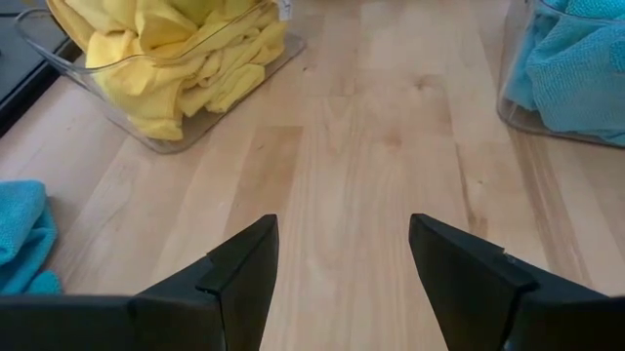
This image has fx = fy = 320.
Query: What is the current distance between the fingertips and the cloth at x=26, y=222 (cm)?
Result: 27.3 centimetres.
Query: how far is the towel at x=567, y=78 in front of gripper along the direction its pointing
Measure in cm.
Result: 13.8 centimetres.
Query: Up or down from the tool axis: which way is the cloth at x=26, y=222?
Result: Down.
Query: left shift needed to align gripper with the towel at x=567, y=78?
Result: No.
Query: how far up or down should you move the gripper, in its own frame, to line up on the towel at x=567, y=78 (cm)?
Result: Up 4.6 centimetres.
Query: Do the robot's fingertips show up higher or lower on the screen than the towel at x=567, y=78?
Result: Lower.
